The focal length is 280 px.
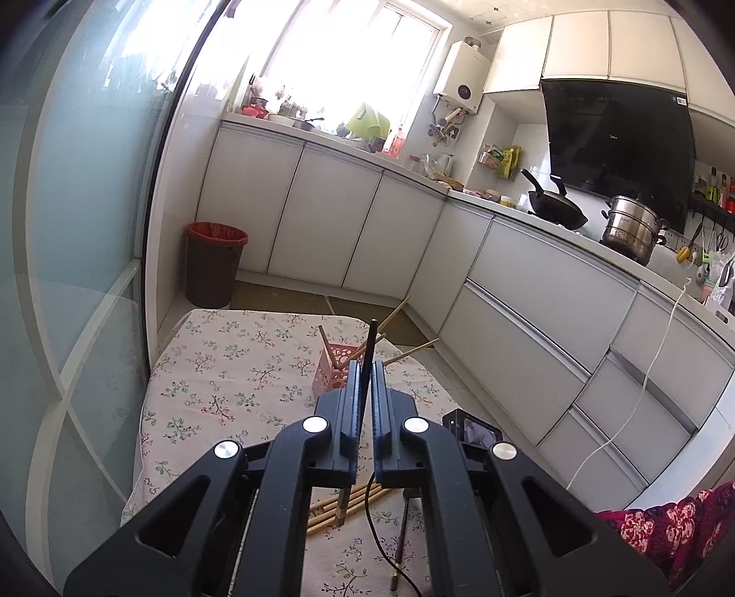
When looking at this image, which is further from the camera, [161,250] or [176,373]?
[161,250]

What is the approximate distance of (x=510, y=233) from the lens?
3.438ft

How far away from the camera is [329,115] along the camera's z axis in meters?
1.571

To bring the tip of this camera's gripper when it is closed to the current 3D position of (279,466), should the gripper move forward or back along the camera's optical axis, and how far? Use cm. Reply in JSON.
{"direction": "back", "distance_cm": 7.3}

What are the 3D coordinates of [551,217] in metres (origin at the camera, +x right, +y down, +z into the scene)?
(0.849, -0.384, 1.067)

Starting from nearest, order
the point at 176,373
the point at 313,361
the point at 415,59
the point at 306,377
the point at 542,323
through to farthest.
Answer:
1. the point at 176,373
2. the point at 306,377
3. the point at 313,361
4. the point at 542,323
5. the point at 415,59

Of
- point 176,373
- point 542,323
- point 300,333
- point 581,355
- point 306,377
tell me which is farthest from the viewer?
point 542,323

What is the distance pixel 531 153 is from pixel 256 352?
1968 mm

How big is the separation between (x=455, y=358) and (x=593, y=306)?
709mm

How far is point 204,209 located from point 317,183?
534mm

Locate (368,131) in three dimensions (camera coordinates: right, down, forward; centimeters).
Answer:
(0.5, -96.6, 141.5)

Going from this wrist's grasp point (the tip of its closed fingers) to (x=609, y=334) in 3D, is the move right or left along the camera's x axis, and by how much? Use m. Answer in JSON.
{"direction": "right", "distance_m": 0.737}

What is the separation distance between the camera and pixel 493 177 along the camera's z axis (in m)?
1.719

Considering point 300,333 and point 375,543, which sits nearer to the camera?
point 375,543

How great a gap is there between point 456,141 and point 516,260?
4.306ft

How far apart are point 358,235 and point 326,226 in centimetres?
16.7

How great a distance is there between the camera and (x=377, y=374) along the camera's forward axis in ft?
0.360

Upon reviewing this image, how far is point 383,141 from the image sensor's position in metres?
1.680

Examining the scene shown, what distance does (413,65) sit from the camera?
1559mm

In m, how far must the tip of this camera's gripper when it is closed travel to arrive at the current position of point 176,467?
0.318

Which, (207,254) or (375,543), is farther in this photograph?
(207,254)

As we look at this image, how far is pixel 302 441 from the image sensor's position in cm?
6.7

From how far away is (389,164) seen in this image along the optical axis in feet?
4.129

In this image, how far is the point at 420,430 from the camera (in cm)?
7.3

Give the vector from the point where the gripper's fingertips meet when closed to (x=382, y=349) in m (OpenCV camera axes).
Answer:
(0.038, 0.089, 0.578)

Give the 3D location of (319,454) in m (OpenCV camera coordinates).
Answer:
(-0.013, 0.042, 0.068)

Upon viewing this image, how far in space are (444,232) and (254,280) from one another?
1011mm
